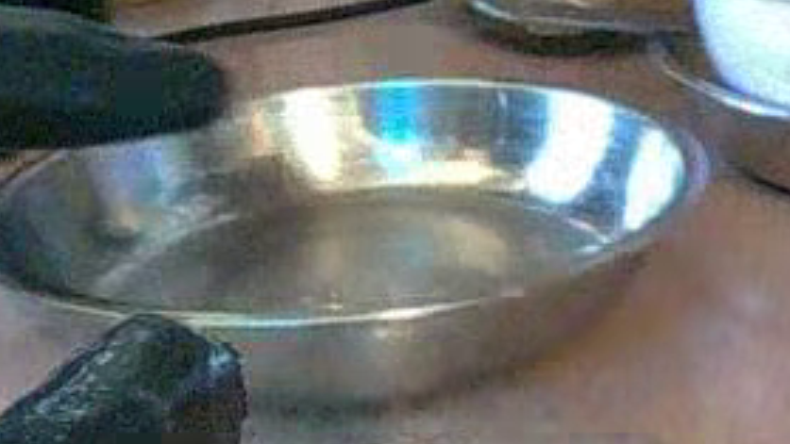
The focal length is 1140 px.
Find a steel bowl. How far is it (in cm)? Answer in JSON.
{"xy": [338, 213], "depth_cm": 31.7}
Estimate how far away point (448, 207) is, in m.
0.318
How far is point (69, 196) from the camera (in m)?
0.280
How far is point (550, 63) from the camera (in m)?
0.454
